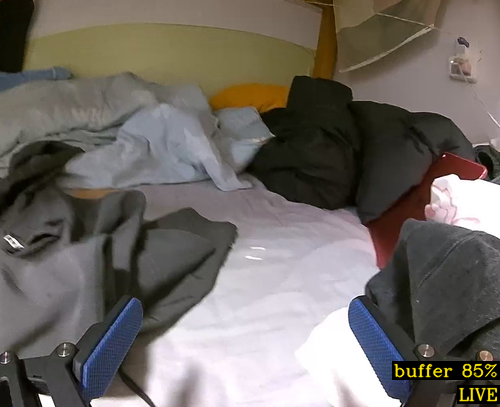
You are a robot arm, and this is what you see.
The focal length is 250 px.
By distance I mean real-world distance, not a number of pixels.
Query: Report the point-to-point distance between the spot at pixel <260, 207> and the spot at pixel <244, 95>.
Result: about 61.4 cm
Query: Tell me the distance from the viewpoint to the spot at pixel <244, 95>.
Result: about 91.6 cm
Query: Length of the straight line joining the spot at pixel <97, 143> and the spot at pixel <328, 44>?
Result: about 112.3 cm
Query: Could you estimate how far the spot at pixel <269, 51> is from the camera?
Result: about 102.6 cm
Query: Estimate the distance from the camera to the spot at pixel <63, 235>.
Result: about 24.1 cm
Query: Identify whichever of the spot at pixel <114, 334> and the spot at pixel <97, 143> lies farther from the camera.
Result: the spot at pixel <97, 143>
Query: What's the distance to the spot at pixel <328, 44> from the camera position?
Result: about 102.1 cm
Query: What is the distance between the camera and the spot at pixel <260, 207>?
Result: about 48.8 cm
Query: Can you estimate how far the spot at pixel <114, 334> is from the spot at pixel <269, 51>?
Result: about 123.9 cm
